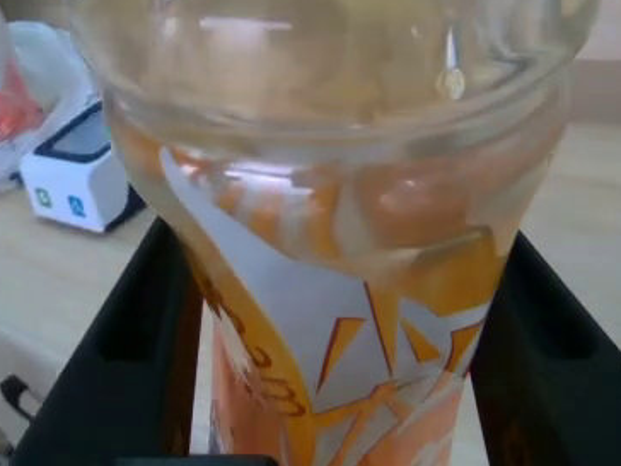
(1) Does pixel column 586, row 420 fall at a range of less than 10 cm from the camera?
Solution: Yes.
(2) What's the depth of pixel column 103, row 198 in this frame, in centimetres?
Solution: ~44.0 cm.
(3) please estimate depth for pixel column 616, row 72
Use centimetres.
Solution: ~52.1 cm.
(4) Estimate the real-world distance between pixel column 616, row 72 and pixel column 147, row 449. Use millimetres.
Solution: ~572 mm.
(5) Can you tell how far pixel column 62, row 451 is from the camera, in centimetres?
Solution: ~6.7 cm.
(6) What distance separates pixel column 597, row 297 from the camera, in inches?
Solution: ~12.3 in.
